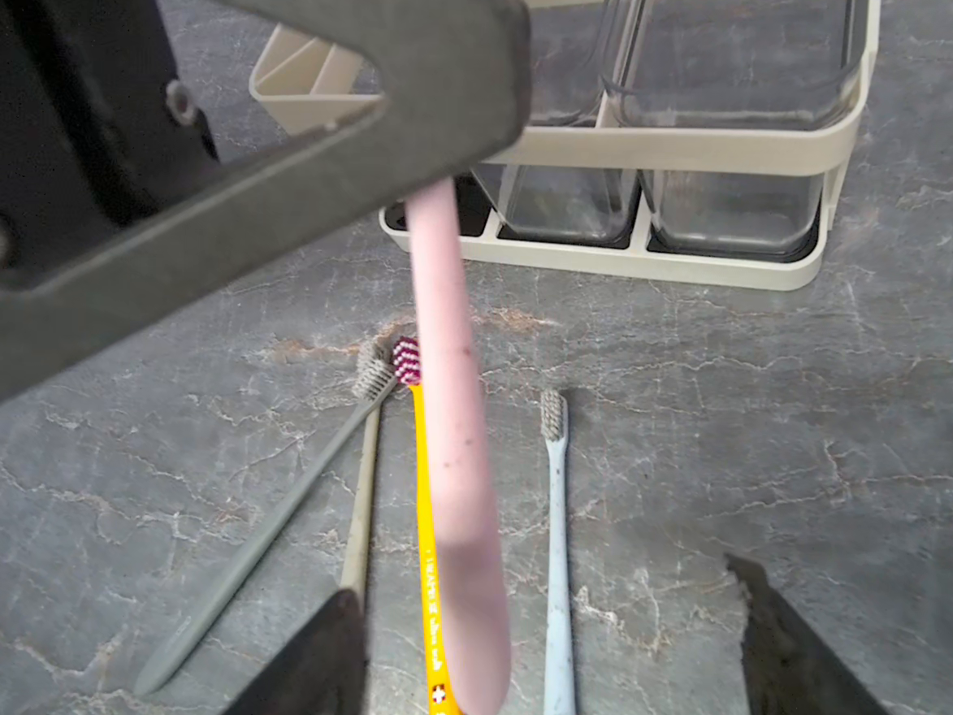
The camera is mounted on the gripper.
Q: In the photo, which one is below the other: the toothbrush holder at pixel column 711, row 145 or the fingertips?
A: The fingertips appear below the toothbrush holder at pixel column 711, row 145 in the photo.
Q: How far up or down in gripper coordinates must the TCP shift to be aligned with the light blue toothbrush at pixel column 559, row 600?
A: Shift 0.106m down.
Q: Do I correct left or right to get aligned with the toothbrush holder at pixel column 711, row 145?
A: I'd say right.
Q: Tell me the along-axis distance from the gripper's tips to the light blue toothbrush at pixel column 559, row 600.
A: 0.085m or so.
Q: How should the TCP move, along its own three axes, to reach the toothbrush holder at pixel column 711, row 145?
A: Move the gripper 0.049m right, 0.055m up and 0.112m forward.
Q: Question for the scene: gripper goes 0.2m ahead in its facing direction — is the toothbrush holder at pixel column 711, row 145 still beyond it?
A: no
